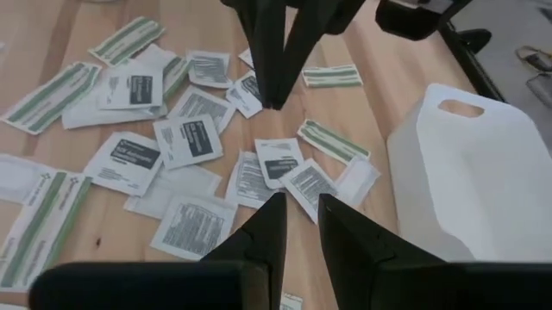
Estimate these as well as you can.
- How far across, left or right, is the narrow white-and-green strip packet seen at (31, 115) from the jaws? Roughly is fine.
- 22 centimetres to the left.
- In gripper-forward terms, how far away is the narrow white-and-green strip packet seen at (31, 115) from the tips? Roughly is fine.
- The narrow white-and-green strip packet seen at (31, 115): 14 centimetres.
